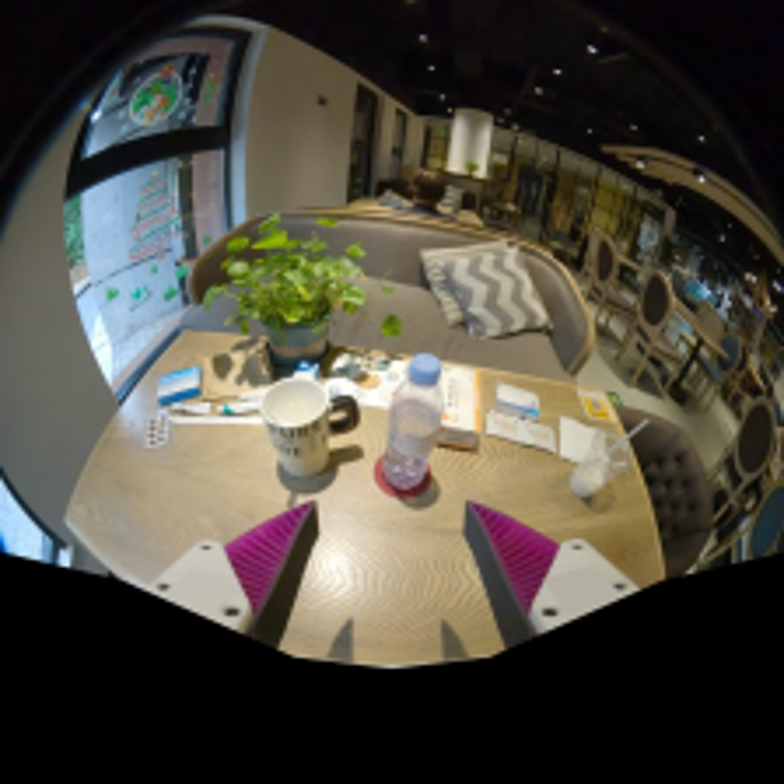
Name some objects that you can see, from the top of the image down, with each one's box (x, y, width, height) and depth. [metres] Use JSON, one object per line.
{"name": "gray sofa", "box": [182, 210, 413, 172], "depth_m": 1.252}
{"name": "green potted plant", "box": [203, 214, 165, 150], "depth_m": 0.482}
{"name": "gray chevron pillow", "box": [420, 242, 88, 84], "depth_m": 1.313}
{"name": "gray chevron pillow", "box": [444, 248, 109, 88], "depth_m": 1.196}
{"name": "clear plastic bottle", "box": [382, 354, 62, 136], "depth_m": 0.337}
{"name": "book", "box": [329, 354, 154, 76], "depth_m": 0.620}
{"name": "blue and white box", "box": [294, 360, 24, 22], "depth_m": 0.560}
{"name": "blue and white box", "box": [158, 364, 45, 42], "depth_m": 0.504}
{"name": "white mug", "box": [262, 378, 98, 98], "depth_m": 0.423}
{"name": "blue and white box", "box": [497, 385, 42, 35], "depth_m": 0.580}
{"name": "pill blister pack", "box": [144, 410, 24, 38], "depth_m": 0.445}
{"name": "clear plastic cup", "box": [570, 430, 60, 67], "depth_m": 0.406}

